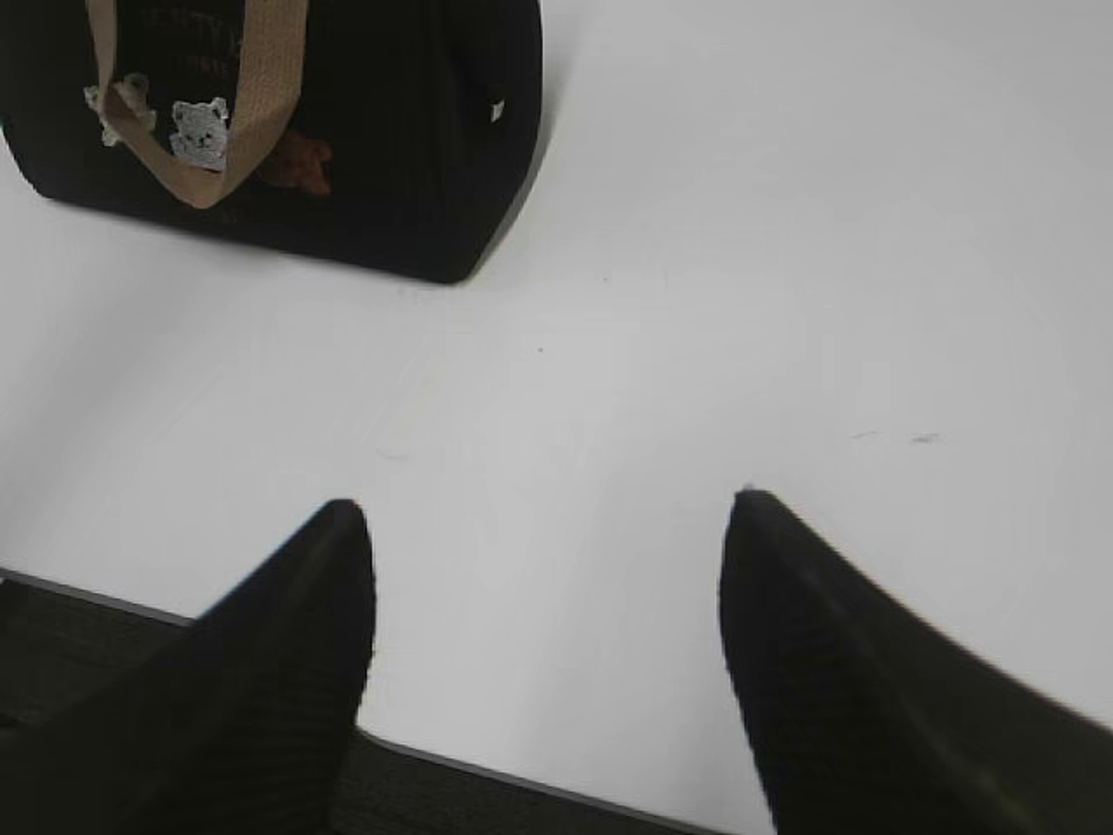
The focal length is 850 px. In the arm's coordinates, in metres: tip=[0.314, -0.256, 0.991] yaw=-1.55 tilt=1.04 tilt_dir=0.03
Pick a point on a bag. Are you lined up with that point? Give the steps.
Bag: at (350, 122)
Going straight down, the gripper lands at: (549, 824)
Gap right in the image ~ -0.087 m
Gap up in the image ~ 0.275 m
Image right, in the arm's axes = (cos(yaw), sin(yaw)) = (cos(-1.55), sin(-1.55)) = (0.021, -1.000)
Image up, in the arm's axes = (-sin(yaw), cos(yaw)) = (1.000, 0.021)
Move = gap right * image right + gap up * image up = -0.087 * (0.021, -1.000) + 0.275 * (1.000, 0.021) = (0.273, 0.093) m
Target = tip + move = (0.314, -0.256) + (0.273, 0.093) = (0.587, -0.163) m
Distance to move = sqrt(0.273**2 + 0.093**2) = 0.288 m
Lined up (within 0.02 m)? 0.288 >= 0.02, so no
